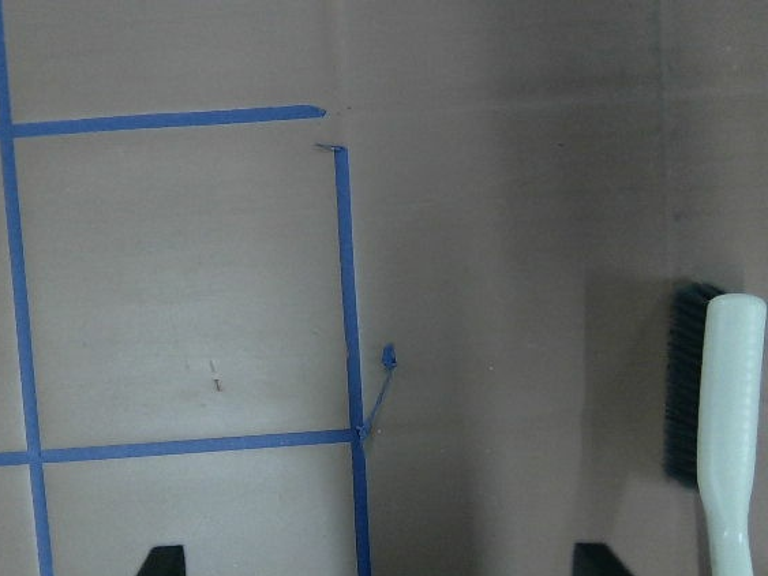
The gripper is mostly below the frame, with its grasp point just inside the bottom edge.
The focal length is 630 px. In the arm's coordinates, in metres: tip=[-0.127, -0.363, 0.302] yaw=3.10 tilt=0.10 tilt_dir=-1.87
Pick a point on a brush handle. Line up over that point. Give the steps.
Brush handle: at (735, 314)
Where the gripper would land: (345, 400)
Gap right in the picture ≈ 0.255 m
Gap up in the picture ≈ 0.059 m
Picture right, in the arm's axes = (cos(yaw), sin(yaw)) = (cos(3.10), sin(3.10)) = (-0.999, 0.042)
Picture up, in the arm's axes = (-sin(yaw), cos(yaw)) = (-0.042, -0.999)
Move = gap right * picture right + gap up * picture up = 0.255 * (-0.999, 0.042) + 0.059 * (-0.042, -0.999) = (-0.257, -0.048) m
Goal = tip + move = (-0.127, -0.363) + (-0.257, -0.048) = (-0.384, -0.411) m
Distance to move = sqrt((-0.257)^2 + (-0.048)^2) = 0.261 m
Lined up before the move (within 0.02 m)? 0.261 >= 0.02, so no
